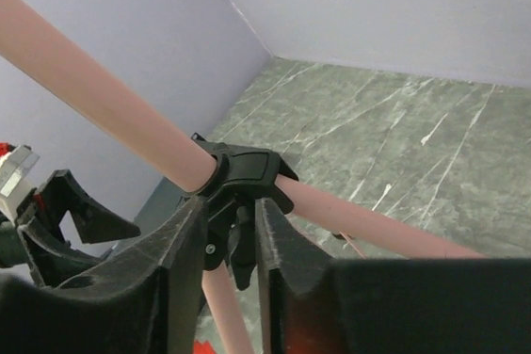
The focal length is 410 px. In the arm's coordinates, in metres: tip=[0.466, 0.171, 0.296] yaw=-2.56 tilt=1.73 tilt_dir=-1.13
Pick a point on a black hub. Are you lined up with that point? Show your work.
Black hub: at (240, 168)
Where the gripper would land, going straight down: below the image
Gap right in the image ≈ 0.001 m
Gap up in the image ≈ 0.021 m
Image right, in the arm's axes = (cos(yaw), sin(yaw)) = (cos(-2.56), sin(-2.56)) = (-0.836, -0.549)
Image up, in the arm's axes = (-sin(yaw), cos(yaw)) = (0.549, -0.836)
Move = gap right × image right + gap up × image up = 0.001 × (-0.836, -0.549) + 0.021 × (0.549, -0.836) = (0.011, -0.018) m
Goal = tip + move = (0.466, 0.171) + (0.011, -0.018) = (0.477, 0.153) m
Distance to move = √(0.011² + (-0.018)²) = 0.021 m
Lined up (within 0.02 m)? 0.021 ≥ 0.02, so no
